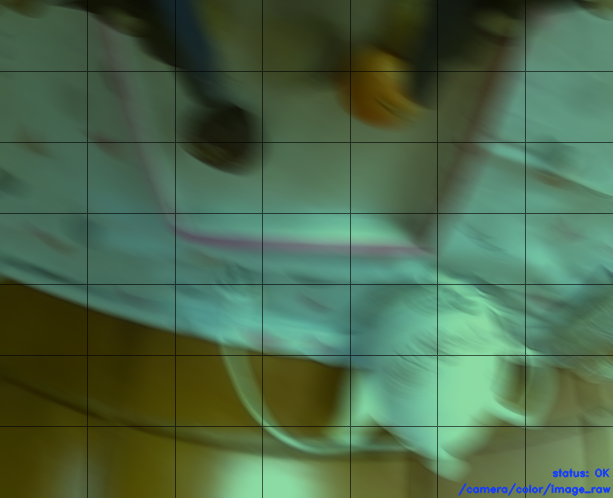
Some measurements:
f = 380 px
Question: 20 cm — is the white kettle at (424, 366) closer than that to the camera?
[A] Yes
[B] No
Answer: [B]

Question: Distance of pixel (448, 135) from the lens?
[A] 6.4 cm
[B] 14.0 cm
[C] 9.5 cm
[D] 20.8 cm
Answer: [D]

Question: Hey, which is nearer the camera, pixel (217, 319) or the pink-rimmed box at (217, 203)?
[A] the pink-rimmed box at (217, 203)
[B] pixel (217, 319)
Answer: [A]

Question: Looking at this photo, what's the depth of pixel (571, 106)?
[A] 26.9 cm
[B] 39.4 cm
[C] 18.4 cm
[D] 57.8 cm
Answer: [C]

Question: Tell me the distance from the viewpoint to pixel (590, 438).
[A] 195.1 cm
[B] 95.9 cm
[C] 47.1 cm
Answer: [C]

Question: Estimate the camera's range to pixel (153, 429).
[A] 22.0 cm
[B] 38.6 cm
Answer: [B]

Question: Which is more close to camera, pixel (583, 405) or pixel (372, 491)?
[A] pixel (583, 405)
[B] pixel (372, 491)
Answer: [B]

